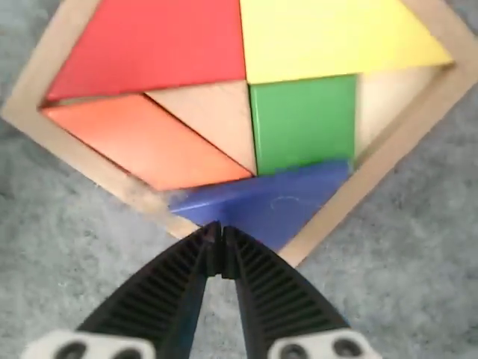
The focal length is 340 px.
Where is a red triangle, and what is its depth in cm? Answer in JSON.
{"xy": [156, 44], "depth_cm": 10.9}
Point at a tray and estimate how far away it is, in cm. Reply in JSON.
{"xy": [22, 110], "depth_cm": 11.8}
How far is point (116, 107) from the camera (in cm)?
11.6
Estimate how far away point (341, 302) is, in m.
0.154
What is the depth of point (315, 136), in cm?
11.9
